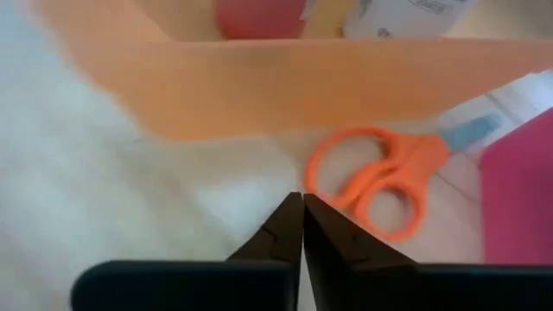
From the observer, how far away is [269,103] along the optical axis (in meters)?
0.115

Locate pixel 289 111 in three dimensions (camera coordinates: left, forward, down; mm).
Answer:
(-5, 124, -20)

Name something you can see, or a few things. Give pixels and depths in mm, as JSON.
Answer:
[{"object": "orange-handled scissors", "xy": [380, 176], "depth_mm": 136}]

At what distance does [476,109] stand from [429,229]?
8.6cm

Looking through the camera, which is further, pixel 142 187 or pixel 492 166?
pixel 492 166

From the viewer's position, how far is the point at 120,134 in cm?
11.9

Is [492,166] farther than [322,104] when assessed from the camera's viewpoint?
Yes

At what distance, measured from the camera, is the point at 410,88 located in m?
0.123

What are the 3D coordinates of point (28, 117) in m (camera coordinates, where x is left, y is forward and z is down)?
(0.101, 0.114, -0.017)

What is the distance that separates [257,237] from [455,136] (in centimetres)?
14.1

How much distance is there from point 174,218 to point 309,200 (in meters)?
0.055

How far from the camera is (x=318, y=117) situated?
13.2 cm

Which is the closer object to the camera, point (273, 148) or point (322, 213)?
point (322, 213)

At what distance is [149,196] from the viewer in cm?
11.3

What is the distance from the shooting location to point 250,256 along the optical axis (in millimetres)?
61

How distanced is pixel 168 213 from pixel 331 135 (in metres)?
0.083

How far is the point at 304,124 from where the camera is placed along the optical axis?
0.137 meters

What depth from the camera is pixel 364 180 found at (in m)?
0.132
